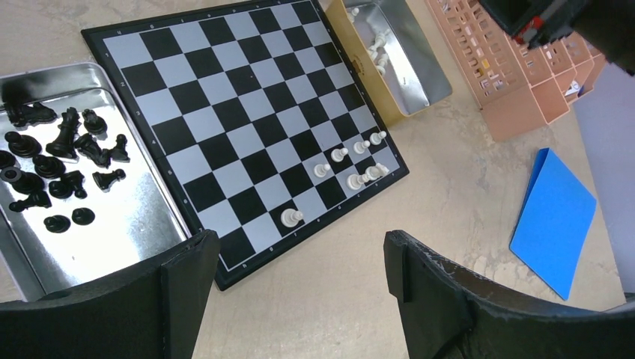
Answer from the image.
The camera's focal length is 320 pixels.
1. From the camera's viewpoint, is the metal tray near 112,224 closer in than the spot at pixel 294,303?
Yes
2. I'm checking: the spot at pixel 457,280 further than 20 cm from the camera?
No
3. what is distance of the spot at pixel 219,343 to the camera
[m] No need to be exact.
Roughly 0.31 m.
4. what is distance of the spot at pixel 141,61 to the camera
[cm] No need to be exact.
About 32 cm from the camera.
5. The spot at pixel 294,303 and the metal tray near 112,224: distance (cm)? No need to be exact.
Best guess: 20 cm.
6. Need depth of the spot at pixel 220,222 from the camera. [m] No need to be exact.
I'd say 0.32 m.
